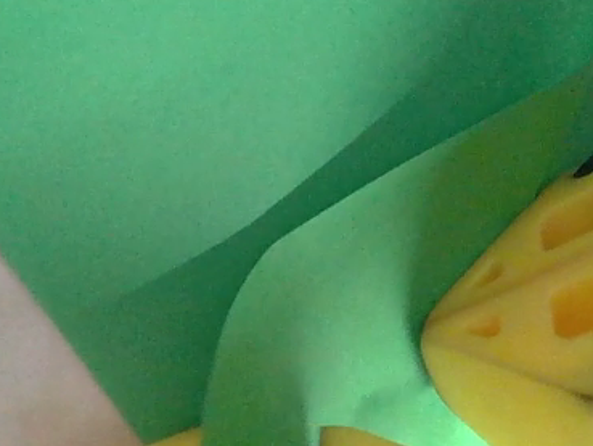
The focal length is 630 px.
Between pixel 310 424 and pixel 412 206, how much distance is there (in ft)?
0.115

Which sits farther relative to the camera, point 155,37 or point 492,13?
point 492,13

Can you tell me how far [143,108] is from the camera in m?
0.078

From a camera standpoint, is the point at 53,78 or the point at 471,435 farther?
the point at 471,435

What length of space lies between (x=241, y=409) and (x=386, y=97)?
4.8cm

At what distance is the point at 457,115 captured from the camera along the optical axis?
0.098 meters

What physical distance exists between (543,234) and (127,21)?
6.8cm

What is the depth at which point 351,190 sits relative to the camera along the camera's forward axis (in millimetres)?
93

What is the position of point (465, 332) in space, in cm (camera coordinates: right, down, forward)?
(2.4, 1.6, 9.2)

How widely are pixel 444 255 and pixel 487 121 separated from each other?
0.021 meters

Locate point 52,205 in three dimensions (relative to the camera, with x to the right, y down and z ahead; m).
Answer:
(-0.030, -0.002, 0.076)

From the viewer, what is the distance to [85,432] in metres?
0.083

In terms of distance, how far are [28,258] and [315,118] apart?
0.042m

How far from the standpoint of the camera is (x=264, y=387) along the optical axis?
8.8 centimetres

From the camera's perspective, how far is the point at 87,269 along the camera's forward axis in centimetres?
7.9

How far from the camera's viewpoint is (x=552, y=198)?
102mm

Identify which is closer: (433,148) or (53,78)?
(53,78)

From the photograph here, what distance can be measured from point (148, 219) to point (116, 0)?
27 mm

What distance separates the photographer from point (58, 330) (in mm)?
79

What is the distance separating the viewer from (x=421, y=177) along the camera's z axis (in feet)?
0.306

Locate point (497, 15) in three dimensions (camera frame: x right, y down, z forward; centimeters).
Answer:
(3.1, -3.2, 9.7)
